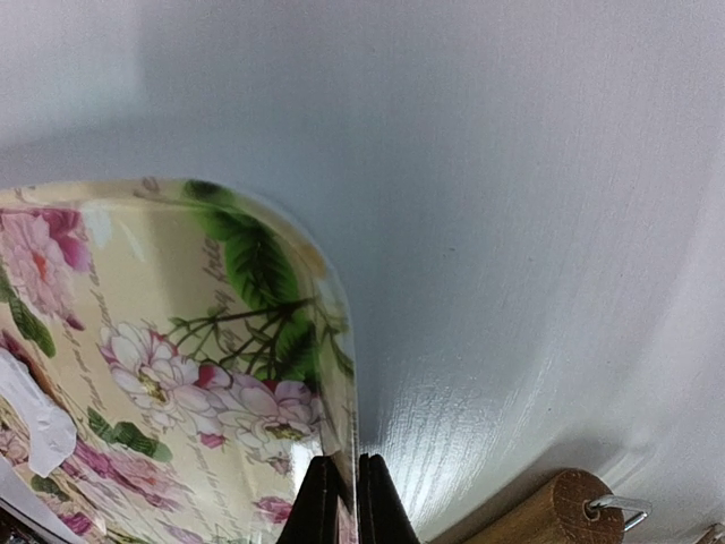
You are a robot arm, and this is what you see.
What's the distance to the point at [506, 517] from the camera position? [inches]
3.7 in
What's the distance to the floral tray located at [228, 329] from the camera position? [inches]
3.0 in
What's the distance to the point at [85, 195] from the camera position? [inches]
2.6 in
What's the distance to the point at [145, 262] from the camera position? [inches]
2.8 in
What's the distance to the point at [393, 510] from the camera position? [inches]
2.7 in
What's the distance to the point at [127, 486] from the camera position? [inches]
5.0 in
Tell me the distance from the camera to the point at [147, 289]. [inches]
2.9 in
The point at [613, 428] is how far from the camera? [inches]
3.2 in
